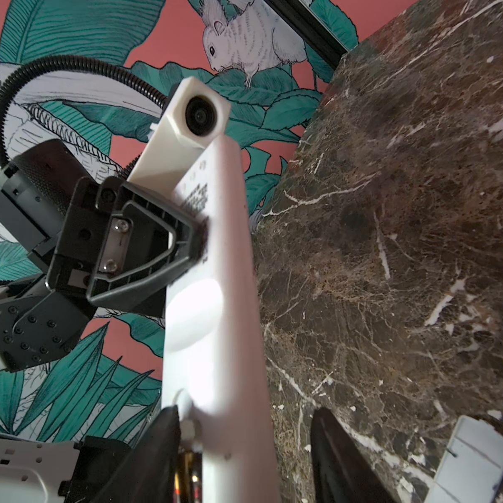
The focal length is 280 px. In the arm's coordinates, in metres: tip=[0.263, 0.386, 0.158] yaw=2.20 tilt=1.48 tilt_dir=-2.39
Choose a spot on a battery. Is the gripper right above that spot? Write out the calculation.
Battery: at (187, 472)
Going straight down, the gripper lands at: (240, 422)
Gap right in the picture ≈ -0.006 m
Gap up in the picture ≈ -0.014 m
Picture right, in the arm's axes = (cos(yaw), sin(yaw)) = (cos(2.20), sin(2.20)) = (-0.589, 0.808)
Picture up, in the arm's axes = (-sin(yaw), cos(yaw)) = (-0.808, -0.589)
Move = gap right · picture right + gap up · picture up = -0.006 · (-0.589, 0.808) + (-0.014) · (-0.808, -0.589) = (0.015, 0.003) m
New position = tip + move = (0.263, 0.386) + (0.015, 0.003) = (0.278, 0.389) m
Length of the move = √(0.015² + 0.003²) = 0.015 m
Lined up (within 0.02 m)? 0.015 < 0.02, so yes
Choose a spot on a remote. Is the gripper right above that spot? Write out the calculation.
Remote: at (214, 304)
Going straight down, the gripper lands at: (240, 422)
Gap right in the picture ≈ 0.018 m (measured parallel to the ground, though from here the point appears left of the landing spot)
Gap up in the picture ≈ 0.024 m
Picture right, in the arm's axes = (cos(yaw), sin(yaw)) = (cos(2.20), sin(2.20)) = (-0.589, 0.808)
Picture up, in the arm's axes = (-sin(yaw), cos(yaw)) = (-0.808, -0.589)
Move = gap right · picture right + gap up · picture up = 0.018 · (-0.589, 0.808) + 0.024 · (-0.808, -0.589) = (-0.030, 0.000) m
New position = tip + move = (0.263, 0.386) + (-0.030, 0.000) = (0.233, 0.386) m
Length of the move = √((-0.030)² + 0.000²) = 0.030 m
Lined up (within 0.02 m)? 0.030 ≥ 0.02, so no
